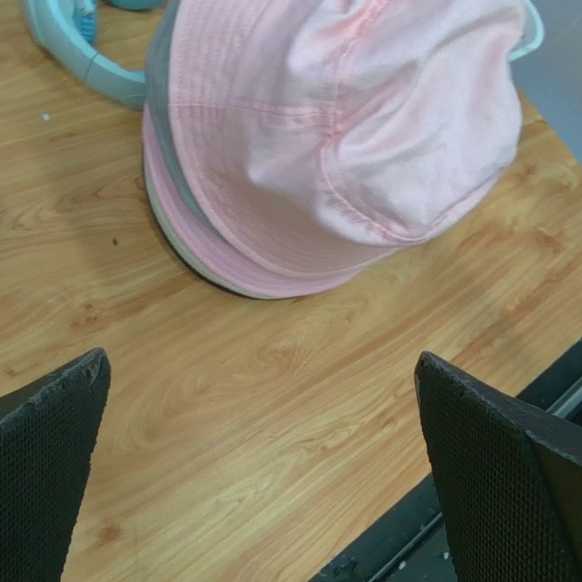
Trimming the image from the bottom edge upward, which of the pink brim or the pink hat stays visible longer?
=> The pink hat
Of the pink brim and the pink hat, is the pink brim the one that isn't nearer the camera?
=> Yes
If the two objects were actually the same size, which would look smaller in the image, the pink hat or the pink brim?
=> The pink brim
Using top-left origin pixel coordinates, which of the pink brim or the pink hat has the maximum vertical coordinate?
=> The pink brim
